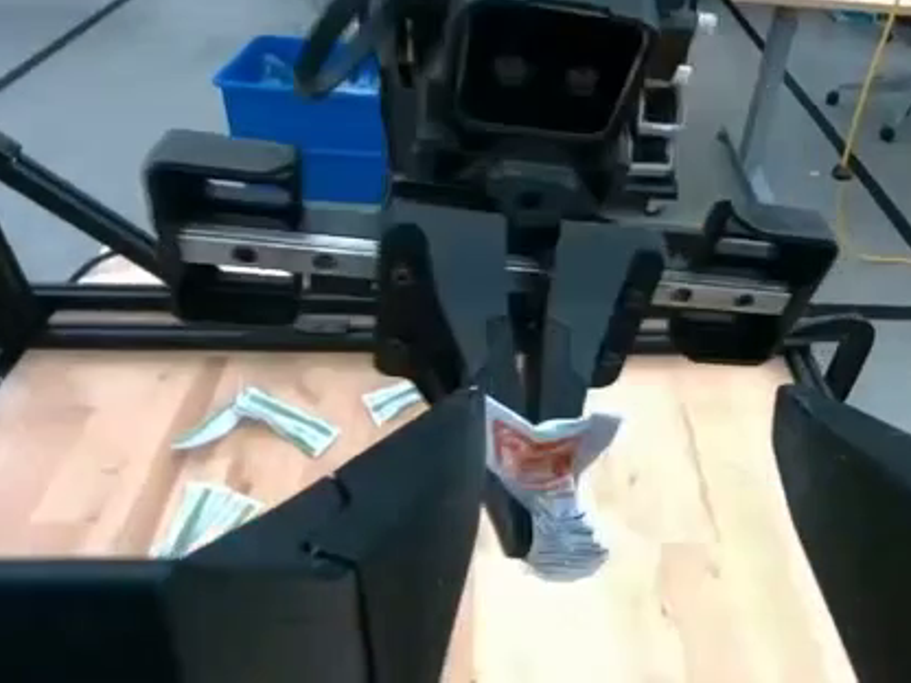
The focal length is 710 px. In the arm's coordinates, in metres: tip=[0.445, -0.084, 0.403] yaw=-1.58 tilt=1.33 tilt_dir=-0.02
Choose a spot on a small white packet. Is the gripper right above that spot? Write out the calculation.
Small white packet: pixel (544, 454)
Where the gripper would land: below the image
Gap right in the image ≈ -0.011 m
Gap up in the image ≈ 0.021 m
Image right, in the arm's axes = (cos(yaw), sin(yaw)) = (cos(-1.58), sin(-1.58)) = (-0.009, -1.000)
Image up, in the arm's axes = (-sin(yaw), cos(yaw)) = (1.000, -0.009)
Move = gap right × image right + gap up × image up = -0.011 × (-0.009, -1.000) + 0.021 × (1.000, -0.009) = (0.021, 0.011) m
Target = tip + move = (0.445, -0.084) + (0.021, 0.011) = (0.466, -0.073) m
Distance to move = √(0.021² + 0.011²) = 0.024 m
Lined up (within 0.02 m)? 0.024 ≥ 0.02, so no
